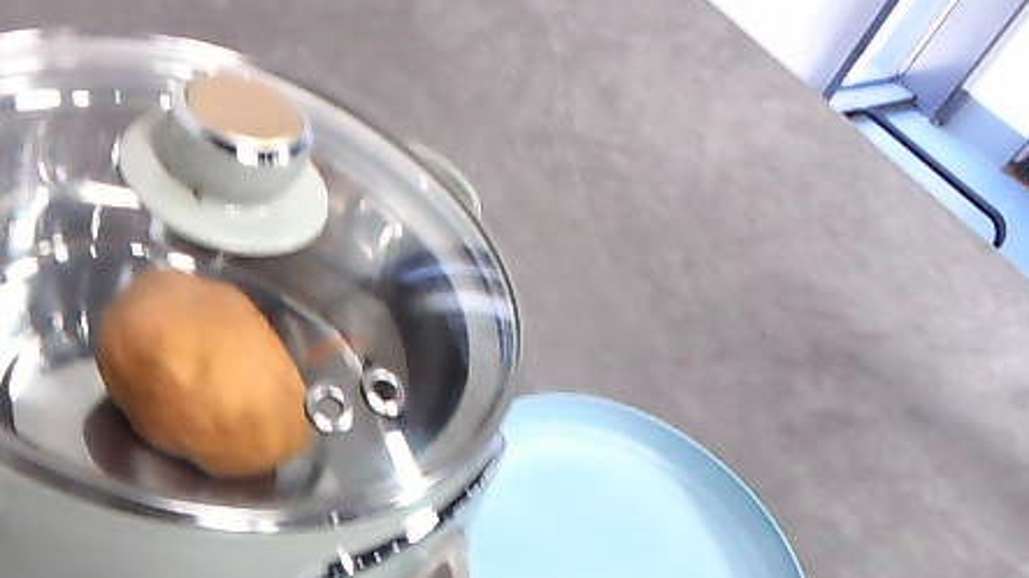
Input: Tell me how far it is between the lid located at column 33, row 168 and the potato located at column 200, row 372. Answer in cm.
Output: 11.4 centimeters or so.
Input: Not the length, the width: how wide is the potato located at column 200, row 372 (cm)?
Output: Probably around 6.5 centimeters.
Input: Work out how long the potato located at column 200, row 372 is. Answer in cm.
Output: Roughly 9.3 centimeters at its longest.
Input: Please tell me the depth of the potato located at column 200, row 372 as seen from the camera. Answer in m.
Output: Estimated at 0.388 meters.
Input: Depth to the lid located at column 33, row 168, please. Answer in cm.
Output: About 41.8 centimeters from the camera.
